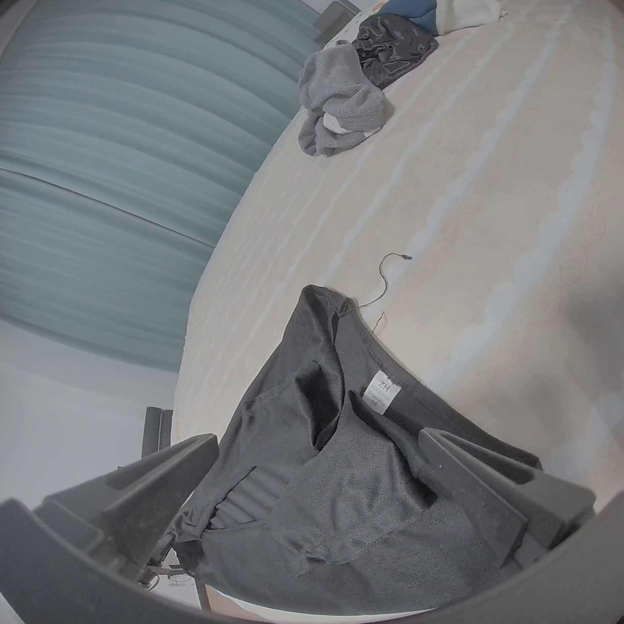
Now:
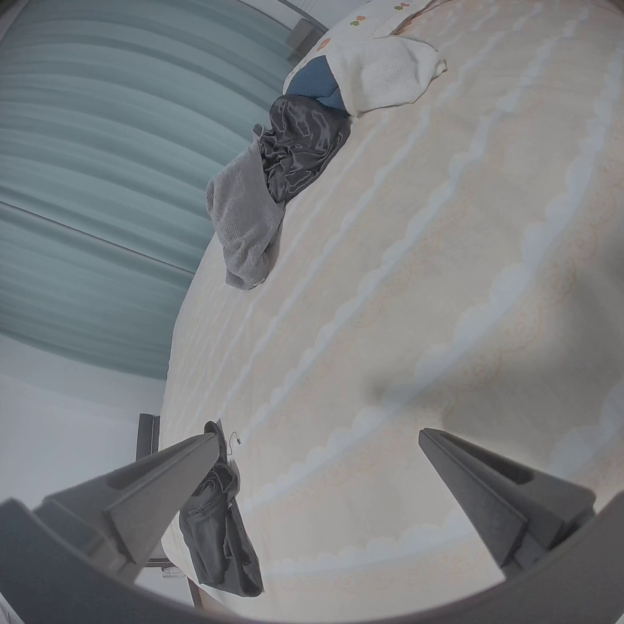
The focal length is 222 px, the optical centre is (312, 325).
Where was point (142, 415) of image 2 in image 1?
[149, 409]
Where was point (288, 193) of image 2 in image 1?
[387, 79]
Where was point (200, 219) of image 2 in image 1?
[220, 188]
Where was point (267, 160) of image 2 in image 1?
[366, 52]
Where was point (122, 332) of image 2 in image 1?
[131, 316]
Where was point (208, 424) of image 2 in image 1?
[307, 291]
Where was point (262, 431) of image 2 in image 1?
[469, 201]
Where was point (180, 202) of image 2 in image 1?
[203, 169]
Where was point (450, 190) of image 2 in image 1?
out of view
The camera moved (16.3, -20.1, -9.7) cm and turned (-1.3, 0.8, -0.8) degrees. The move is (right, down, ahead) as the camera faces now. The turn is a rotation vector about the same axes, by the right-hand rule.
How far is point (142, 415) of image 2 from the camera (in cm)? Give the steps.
Match in image 1: (149, 409)
Lens distortion: too large to triangulate
Depth by eye ≈ 192.4 cm
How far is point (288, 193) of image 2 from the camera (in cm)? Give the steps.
Match in image 1: (387, 79)
Lens distortion: too large to triangulate
Depth by eye ≈ 31.9 cm
